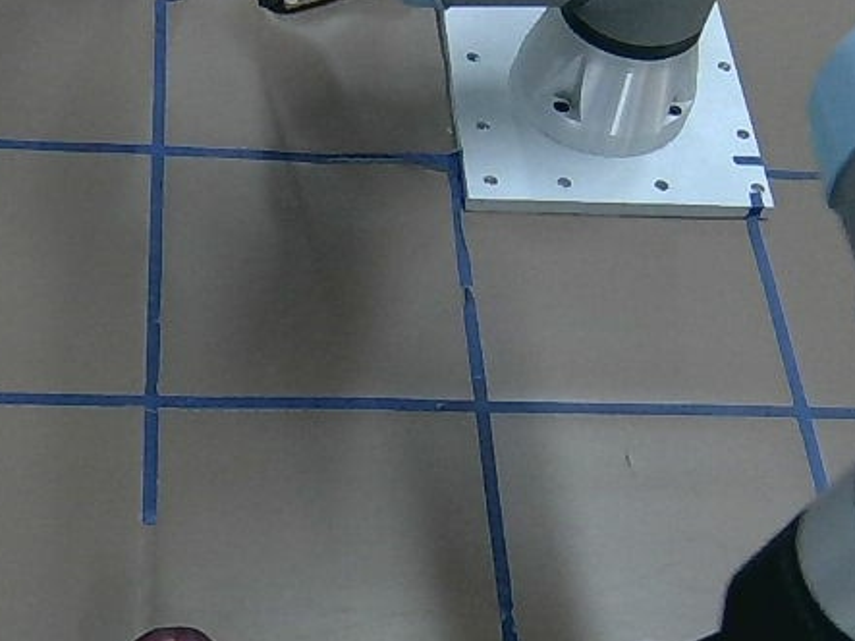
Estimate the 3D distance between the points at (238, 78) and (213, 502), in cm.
42.3
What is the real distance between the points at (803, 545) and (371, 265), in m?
0.61
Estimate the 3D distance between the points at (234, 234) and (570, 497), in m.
0.33
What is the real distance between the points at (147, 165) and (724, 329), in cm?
47.1
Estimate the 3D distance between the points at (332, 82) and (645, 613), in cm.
52.2
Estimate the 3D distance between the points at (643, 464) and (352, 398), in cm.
21.3
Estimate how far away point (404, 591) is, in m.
0.91
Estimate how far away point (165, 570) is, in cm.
90.4
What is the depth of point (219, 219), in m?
1.06
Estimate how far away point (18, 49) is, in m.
1.15
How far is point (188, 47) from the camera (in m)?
1.15
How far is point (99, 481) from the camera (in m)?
0.94
